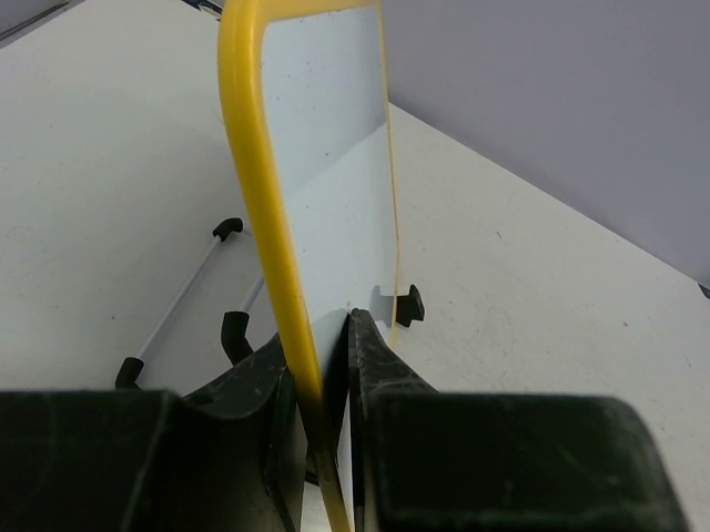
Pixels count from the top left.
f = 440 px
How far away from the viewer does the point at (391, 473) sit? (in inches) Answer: approx. 1.3 inches
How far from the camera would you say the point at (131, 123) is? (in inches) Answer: approx. 14.1 inches
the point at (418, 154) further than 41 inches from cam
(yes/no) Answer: no
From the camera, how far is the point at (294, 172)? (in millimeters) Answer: approx. 85 millimeters
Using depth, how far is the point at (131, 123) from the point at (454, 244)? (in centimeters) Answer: approx. 33.1 centimeters
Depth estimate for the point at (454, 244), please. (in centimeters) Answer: approx. 47.4 centimeters
